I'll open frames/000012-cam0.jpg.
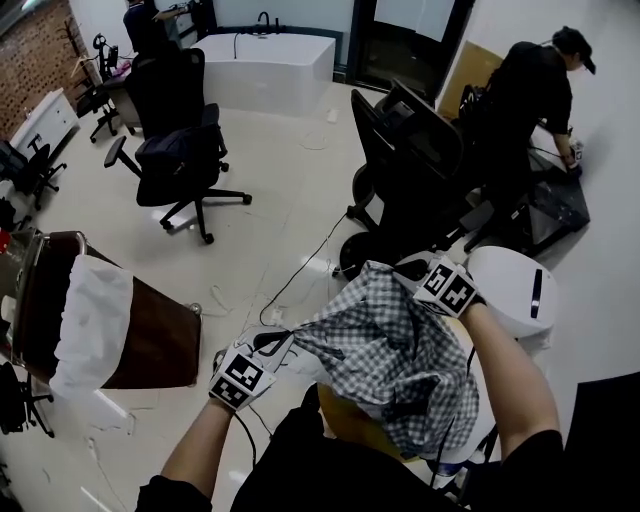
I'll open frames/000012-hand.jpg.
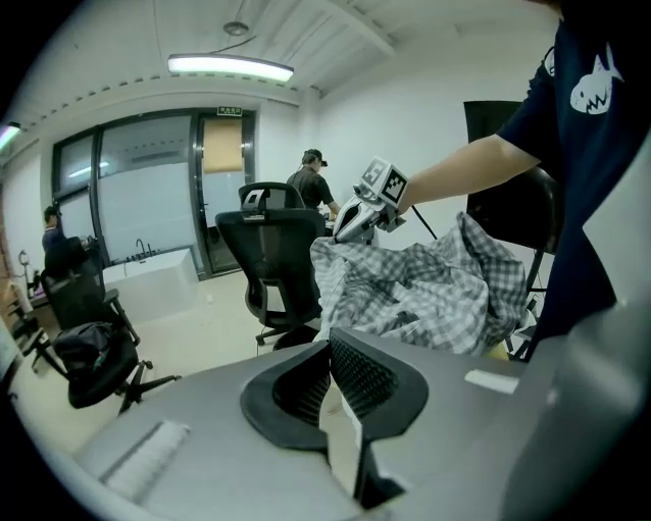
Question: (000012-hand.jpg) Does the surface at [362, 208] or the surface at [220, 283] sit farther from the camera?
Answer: the surface at [220, 283]

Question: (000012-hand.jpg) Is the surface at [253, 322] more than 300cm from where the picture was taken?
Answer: no

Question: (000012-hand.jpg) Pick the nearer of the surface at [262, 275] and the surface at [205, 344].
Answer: the surface at [262, 275]

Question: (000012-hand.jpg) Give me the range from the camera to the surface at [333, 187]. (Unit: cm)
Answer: around 195cm

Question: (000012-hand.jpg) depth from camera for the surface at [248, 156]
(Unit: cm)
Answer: around 198cm

